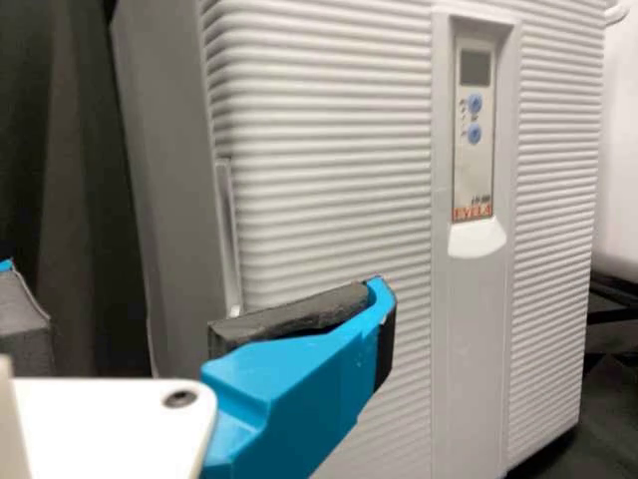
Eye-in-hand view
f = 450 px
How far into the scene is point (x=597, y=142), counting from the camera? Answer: 14.1 inches
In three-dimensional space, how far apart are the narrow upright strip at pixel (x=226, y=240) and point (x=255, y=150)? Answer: 2.0 inches
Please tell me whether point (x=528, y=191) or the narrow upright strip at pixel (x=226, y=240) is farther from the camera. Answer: Point (x=528, y=191)
